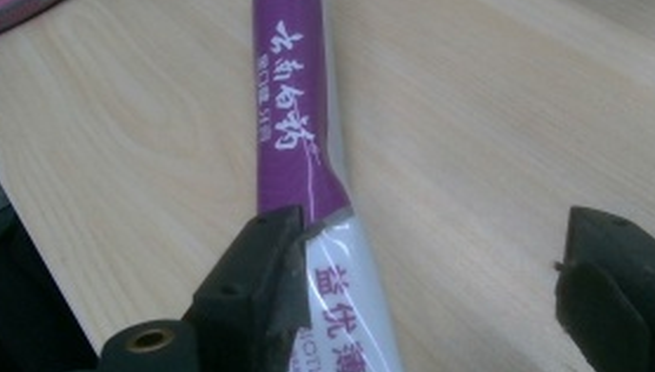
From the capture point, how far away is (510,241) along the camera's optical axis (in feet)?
0.495

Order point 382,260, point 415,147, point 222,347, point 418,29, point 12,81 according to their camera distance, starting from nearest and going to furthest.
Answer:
point 222,347
point 382,260
point 415,147
point 418,29
point 12,81

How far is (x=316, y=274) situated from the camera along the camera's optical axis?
135 mm

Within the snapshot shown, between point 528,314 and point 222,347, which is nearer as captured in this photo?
point 222,347

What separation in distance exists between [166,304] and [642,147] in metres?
0.163

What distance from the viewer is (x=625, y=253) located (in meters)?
0.074

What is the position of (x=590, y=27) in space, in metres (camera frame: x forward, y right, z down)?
(0.189, 0.101, -0.062)

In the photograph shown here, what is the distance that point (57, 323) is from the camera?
27.7 cm

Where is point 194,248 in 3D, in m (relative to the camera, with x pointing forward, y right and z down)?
(0.179, -0.044, 0.021)

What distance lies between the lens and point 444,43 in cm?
20.3

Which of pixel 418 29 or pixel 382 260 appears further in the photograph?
pixel 418 29

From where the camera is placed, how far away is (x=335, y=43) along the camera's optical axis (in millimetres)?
219

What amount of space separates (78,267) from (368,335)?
4.50 inches

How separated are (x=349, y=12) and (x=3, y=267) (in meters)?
0.238

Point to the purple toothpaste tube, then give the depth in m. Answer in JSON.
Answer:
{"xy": [295, 102], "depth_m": 0.162}

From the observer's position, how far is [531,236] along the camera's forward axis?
150 mm

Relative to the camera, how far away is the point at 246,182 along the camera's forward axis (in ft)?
0.623
